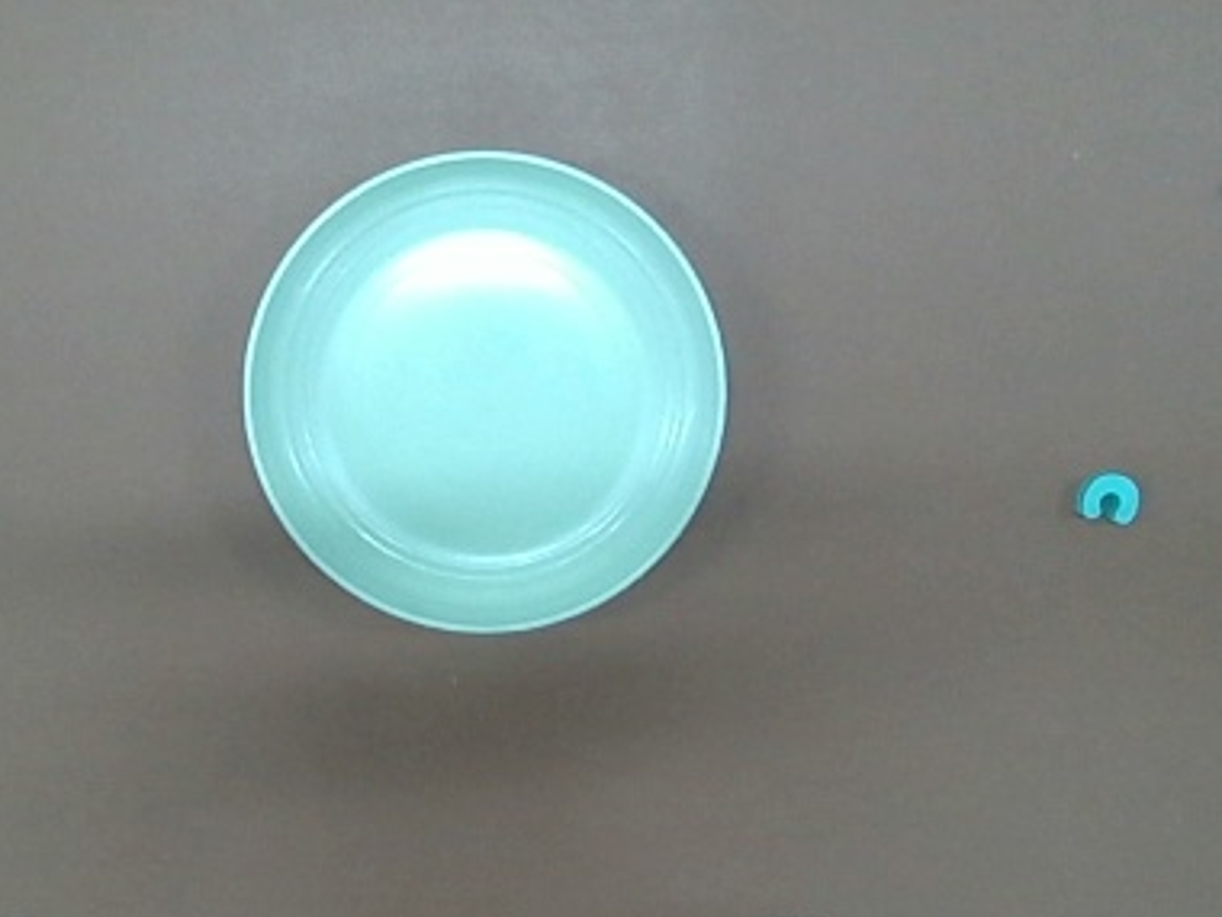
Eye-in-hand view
<question>Camera distance of the green plate? A rough figure will do. Reply in plain English.</question>
<answer>From where the picture was taken, the green plate is about 21 inches away.</answer>
<question>How wide should I open the fingers to get around the green plate? A rough figure will do. Reply in plain English.</question>
<answer>The green plate is roughly 8 inches across.</answer>
